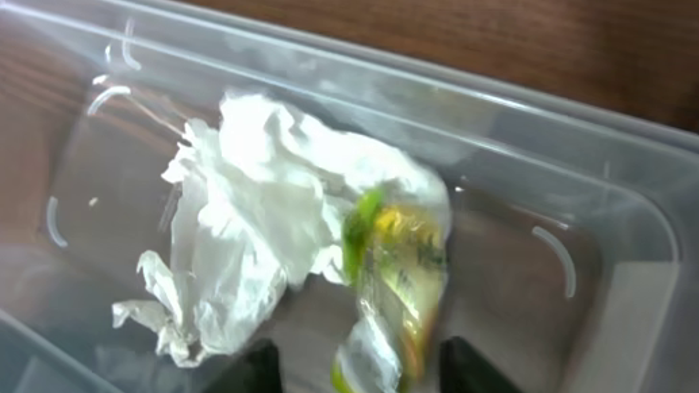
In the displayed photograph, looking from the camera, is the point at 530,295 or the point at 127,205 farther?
the point at 127,205

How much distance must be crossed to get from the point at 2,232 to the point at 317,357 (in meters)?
0.215

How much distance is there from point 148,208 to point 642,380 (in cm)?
23.4

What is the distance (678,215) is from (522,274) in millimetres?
80

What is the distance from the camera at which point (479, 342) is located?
181 millimetres

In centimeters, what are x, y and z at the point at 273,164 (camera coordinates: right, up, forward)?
(-2.8, 1.2, 16.6)

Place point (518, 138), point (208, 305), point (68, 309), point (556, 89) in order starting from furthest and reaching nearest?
point (68, 309)
point (556, 89)
point (208, 305)
point (518, 138)

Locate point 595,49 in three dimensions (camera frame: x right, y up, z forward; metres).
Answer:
(0.108, 0.065, 0.192)

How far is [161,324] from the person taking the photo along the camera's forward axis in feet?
0.611

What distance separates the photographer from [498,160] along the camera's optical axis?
14.9 centimetres

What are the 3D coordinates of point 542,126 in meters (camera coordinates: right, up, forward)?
(0.047, 0.017, 0.105)

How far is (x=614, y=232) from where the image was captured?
157 mm

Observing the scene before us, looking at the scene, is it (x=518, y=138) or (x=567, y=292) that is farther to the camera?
(x=567, y=292)

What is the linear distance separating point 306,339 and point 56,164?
0.631ft

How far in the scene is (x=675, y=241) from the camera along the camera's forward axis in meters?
0.113

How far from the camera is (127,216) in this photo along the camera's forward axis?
0.248 metres

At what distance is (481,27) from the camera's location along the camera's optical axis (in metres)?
0.209

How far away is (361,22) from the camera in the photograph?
0.229 metres

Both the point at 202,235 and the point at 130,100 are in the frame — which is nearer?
the point at 202,235

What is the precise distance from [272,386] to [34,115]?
24.9 cm

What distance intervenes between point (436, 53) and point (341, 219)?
0.102 metres

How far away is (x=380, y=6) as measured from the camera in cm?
22.8

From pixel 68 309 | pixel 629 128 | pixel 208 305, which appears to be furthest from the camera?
pixel 68 309
